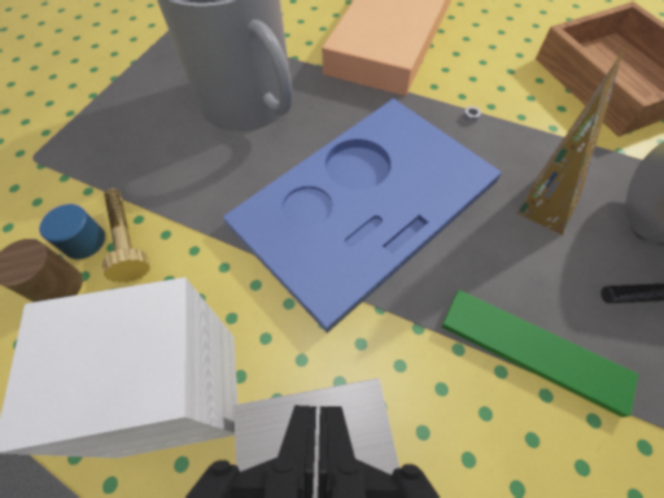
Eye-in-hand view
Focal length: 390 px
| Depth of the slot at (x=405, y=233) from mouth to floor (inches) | 0.3 |
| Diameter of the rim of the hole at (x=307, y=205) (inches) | 1.5 |
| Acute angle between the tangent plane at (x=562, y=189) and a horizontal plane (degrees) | 90 |
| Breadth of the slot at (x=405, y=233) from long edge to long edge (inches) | 0.4 |
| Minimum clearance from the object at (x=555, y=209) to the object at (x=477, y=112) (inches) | 2.9 |
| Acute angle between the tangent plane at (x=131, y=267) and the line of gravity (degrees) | 0 |
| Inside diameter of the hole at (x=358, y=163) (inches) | 2.1 |
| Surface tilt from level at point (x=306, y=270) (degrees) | 0 |
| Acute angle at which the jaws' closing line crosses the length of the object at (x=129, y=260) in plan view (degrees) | 66 |
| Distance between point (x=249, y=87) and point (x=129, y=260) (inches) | 6.4 |
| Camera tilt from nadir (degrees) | 29 |
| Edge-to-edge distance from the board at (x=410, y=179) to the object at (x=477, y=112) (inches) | 1.4 |
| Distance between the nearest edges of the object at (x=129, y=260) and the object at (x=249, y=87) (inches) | 4.0 |
